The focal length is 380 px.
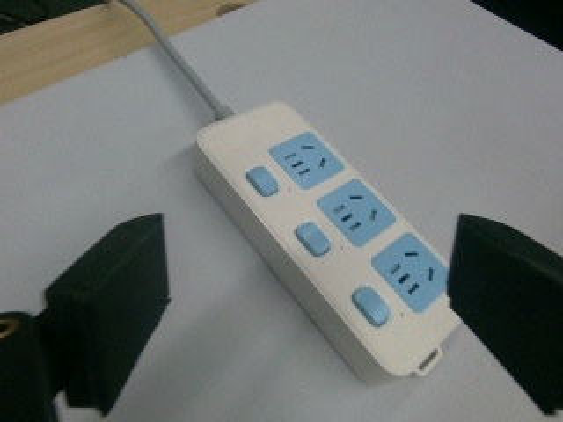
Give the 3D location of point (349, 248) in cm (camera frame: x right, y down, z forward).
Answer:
(3.4, 1.9, 19.3)

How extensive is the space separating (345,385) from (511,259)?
132 mm

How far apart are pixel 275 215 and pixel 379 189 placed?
9.6cm

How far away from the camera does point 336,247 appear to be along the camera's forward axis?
19.2cm

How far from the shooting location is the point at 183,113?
0.858ft

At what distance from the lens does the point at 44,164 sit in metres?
0.217

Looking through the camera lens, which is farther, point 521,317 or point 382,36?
point 382,36

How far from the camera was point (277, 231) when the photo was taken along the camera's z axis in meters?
0.191

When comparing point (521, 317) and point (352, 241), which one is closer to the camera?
point (521, 317)

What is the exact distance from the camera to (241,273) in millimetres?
205

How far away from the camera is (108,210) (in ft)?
0.687

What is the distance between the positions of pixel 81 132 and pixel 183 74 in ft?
0.291

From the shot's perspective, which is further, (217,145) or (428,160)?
(428,160)

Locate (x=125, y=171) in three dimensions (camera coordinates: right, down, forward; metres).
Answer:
(-0.093, -0.024, 0.225)

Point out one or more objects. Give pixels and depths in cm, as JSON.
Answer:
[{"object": "power strip", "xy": [324, 229], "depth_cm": 19.7}]

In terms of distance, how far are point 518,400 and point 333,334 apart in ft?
0.345

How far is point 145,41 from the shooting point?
1.069 feet

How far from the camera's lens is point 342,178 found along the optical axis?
21.8 centimetres
